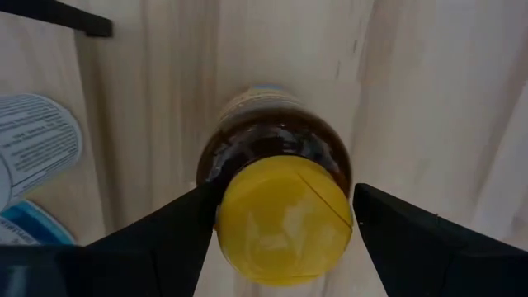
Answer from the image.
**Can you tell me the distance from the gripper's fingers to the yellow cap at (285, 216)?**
2.4 cm

